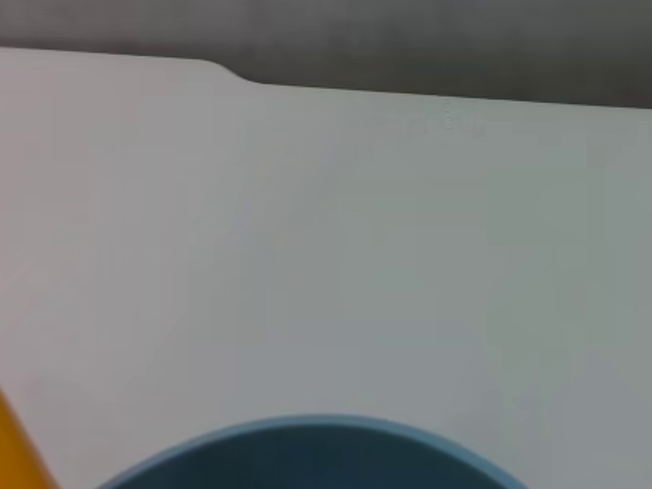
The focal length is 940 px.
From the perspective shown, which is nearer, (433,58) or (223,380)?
(223,380)

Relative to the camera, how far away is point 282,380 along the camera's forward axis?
374mm

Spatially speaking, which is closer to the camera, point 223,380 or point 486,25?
point 223,380

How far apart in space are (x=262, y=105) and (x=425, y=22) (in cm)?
10.3

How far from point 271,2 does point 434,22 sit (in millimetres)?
101

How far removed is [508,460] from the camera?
1.074 feet

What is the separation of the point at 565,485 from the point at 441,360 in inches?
2.85

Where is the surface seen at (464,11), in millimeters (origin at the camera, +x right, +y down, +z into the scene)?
(76, -127, 509)

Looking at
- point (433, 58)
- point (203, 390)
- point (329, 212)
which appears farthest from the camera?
point (433, 58)

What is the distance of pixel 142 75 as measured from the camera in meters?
0.59

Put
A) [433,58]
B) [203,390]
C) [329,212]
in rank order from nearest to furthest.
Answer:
1. [203,390]
2. [329,212]
3. [433,58]

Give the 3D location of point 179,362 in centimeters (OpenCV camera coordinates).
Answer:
(-5.9, 4.8, 39.2)

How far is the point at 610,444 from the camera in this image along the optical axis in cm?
32.4

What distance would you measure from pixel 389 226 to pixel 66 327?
0.489 ft

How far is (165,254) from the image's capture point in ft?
1.47

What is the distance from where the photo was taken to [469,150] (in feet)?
1.55

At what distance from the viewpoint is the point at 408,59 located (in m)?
0.55

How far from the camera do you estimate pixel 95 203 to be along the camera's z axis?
49.2 cm

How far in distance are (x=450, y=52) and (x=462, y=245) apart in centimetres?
15.8

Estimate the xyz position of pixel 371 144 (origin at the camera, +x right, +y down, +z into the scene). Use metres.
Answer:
(0.024, -0.053, 0.492)

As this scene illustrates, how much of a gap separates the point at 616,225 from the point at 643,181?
0.03 metres

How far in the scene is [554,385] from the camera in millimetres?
348

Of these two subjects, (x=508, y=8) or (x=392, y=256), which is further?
(x=508, y=8)
